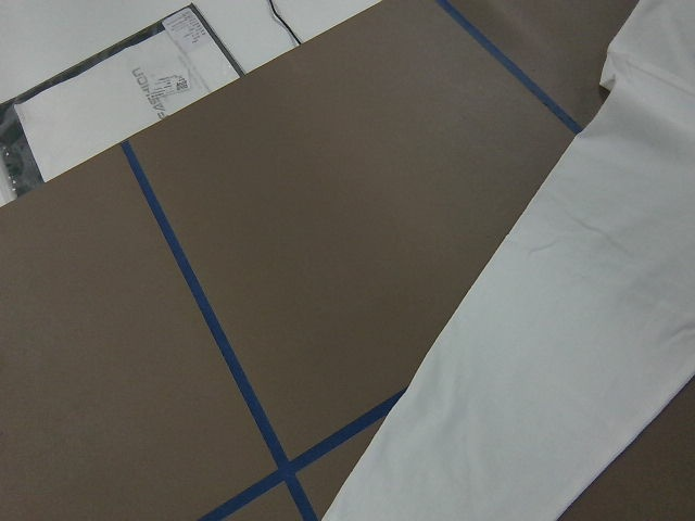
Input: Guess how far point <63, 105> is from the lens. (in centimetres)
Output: 74.0 cm
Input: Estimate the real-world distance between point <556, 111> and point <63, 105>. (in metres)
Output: 0.674 m
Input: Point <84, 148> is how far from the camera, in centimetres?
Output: 70.1 cm
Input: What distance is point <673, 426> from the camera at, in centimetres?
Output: 38.7 cm
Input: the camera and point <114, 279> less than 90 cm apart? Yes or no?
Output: yes
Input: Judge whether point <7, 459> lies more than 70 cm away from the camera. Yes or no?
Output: no
